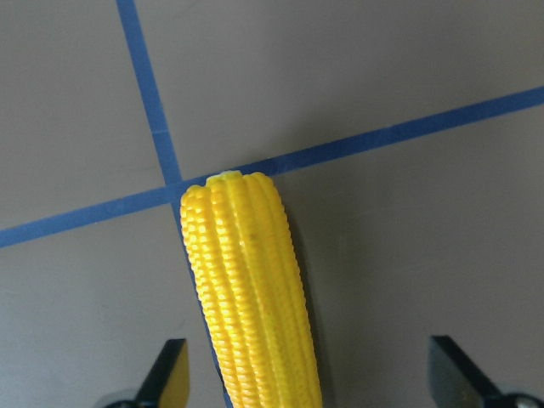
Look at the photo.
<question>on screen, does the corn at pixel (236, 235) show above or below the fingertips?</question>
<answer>above</answer>
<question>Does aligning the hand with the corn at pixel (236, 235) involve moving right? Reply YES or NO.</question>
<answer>NO</answer>
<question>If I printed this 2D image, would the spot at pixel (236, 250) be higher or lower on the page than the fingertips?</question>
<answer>higher</answer>
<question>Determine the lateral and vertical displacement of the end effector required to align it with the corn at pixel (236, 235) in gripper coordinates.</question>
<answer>left 2.9cm; up 4.2cm</answer>
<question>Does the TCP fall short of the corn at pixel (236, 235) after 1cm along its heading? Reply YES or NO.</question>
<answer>YES</answer>
